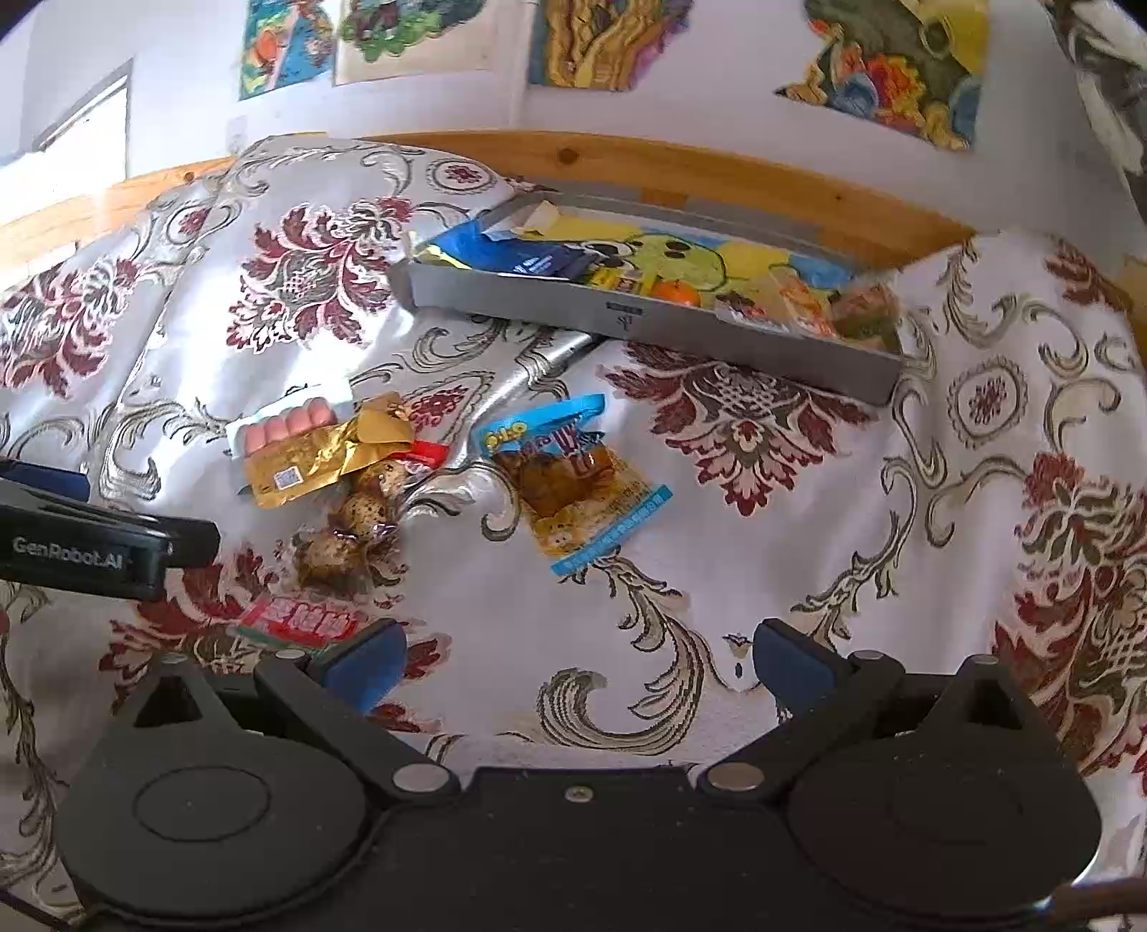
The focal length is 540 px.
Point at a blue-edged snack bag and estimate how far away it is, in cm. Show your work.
Location: (573, 480)
Edges: (538, 408), (618, 543)
Size in the image = √((618 - 538)² + (543 - 408)²) = 157 px
Physical size ≈ 8.3 cm
Distance = focal length × physical size / size in the image = 540 × 8.3 / 157 = 28.5 cm
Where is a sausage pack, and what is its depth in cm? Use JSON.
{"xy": [286, 426], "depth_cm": 29.2}
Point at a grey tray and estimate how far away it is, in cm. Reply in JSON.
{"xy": [645, 315], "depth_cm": 32.3}
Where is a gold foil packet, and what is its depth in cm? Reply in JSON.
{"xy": [315, 459], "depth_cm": 26.4}
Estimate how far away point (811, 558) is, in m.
0.25
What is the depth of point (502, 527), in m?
0.28
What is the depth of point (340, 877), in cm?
3.7
